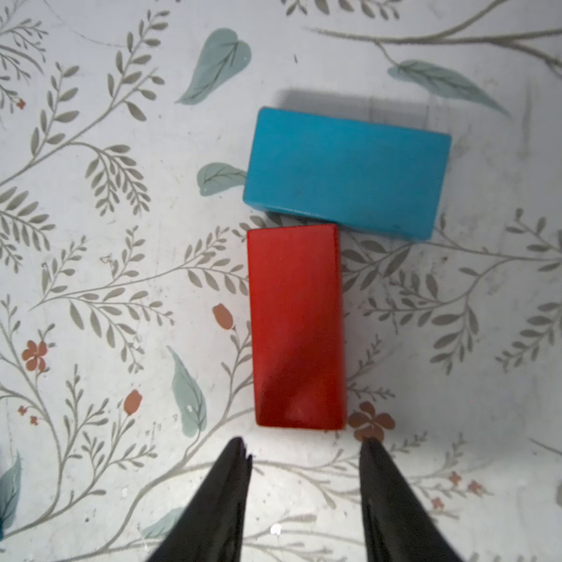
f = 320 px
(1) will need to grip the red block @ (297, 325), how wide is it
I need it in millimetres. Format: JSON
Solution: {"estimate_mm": 29}
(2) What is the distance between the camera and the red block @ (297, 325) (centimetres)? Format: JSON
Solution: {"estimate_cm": 9.6}
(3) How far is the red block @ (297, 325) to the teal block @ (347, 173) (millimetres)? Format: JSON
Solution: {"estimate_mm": 46}
